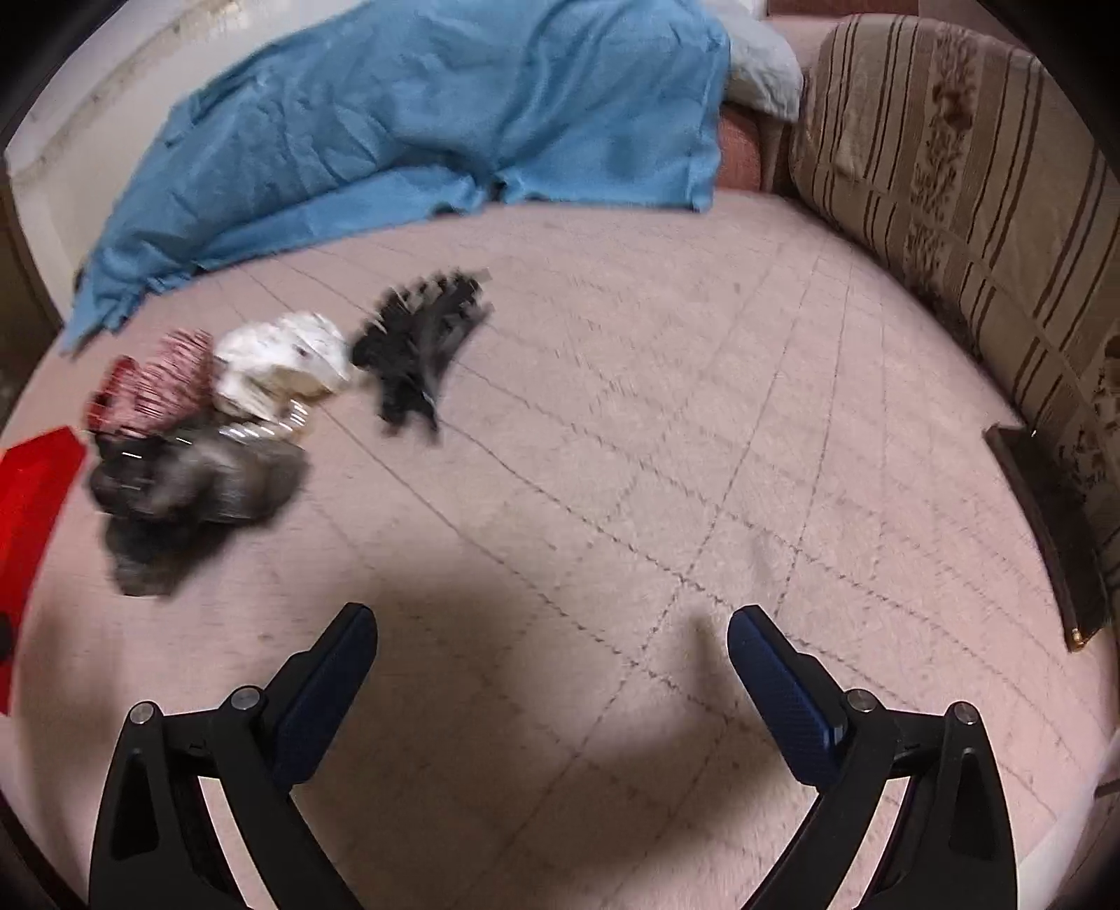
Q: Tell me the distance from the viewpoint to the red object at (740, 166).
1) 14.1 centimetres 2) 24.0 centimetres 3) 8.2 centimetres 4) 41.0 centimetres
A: 4)
